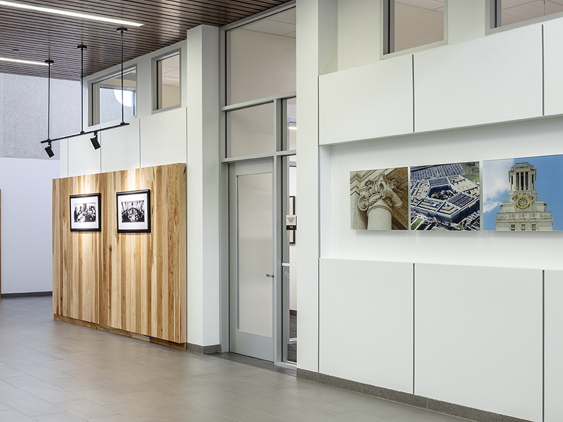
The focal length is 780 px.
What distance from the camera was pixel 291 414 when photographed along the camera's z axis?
6.22m

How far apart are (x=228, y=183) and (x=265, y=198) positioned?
0.75 metres

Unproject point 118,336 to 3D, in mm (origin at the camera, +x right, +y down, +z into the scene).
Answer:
(-2158, 1656, 10307)

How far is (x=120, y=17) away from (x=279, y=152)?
94.1 inches

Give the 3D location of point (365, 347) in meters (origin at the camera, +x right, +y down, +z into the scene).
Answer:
(0.72, 1.19, 7.02)

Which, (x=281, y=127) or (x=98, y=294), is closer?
(x=281, y=127)

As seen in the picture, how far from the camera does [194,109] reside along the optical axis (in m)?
9.23

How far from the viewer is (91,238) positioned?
11.1m

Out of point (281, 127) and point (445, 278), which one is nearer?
point (445, 278)

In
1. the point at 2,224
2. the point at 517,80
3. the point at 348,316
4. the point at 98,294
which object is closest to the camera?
the point at 517,80

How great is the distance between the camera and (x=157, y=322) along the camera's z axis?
963cm

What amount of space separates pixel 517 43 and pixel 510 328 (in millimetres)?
2069

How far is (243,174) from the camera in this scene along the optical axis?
8956mm

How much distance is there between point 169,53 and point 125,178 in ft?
5.81

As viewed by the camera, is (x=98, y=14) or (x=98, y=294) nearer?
(x=98, y=14)

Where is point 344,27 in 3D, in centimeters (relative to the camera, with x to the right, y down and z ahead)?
(60, -177, 755)

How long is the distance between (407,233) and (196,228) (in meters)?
3.05

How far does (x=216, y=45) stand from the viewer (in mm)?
9240

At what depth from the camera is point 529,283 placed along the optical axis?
5773 millimetres

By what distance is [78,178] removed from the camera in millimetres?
11552

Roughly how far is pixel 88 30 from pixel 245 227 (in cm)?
303

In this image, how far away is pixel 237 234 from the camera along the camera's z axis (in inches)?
357

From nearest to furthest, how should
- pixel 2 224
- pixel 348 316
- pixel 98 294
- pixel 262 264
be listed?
1. pixel 348 316
2. pixel 262 264
3. pixel 98 294
4. pixel 2 224
